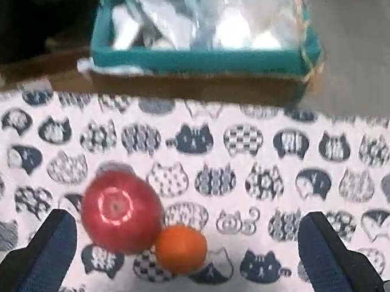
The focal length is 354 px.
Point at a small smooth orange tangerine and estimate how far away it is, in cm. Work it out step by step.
Pixel: (182, 249)
Endpoints: (156, 239), (205, 260)
Size in pixels = sqrt((205 - 156)^2 + (260 - 239)^2) = 53 px
Actual size: about 4.3 cm
Depth = focal length * actual size / size in pixels = 354 * 4.3 / 53 = 28.7 cm
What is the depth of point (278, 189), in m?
0.34
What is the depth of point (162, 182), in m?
0.35
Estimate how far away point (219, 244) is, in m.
0.31
